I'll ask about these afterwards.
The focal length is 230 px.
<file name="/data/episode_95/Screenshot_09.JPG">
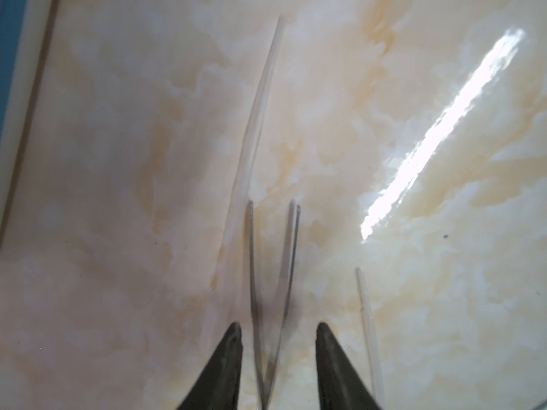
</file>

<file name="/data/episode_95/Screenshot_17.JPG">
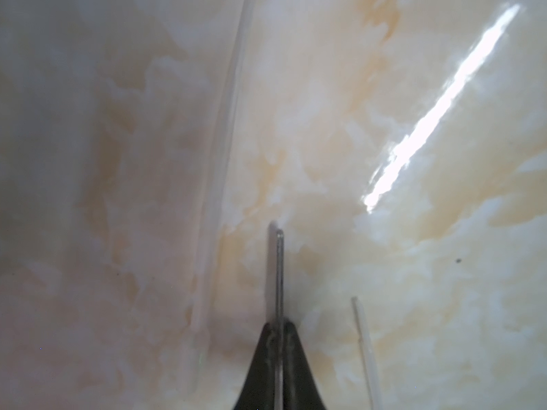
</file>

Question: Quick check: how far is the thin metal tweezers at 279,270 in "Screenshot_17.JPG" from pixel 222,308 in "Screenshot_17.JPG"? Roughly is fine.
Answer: Approx. 31 mm.

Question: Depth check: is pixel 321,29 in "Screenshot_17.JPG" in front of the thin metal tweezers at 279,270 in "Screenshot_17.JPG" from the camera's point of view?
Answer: Yes.

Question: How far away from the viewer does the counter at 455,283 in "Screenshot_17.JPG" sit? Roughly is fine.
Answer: Approx. 82 mm.

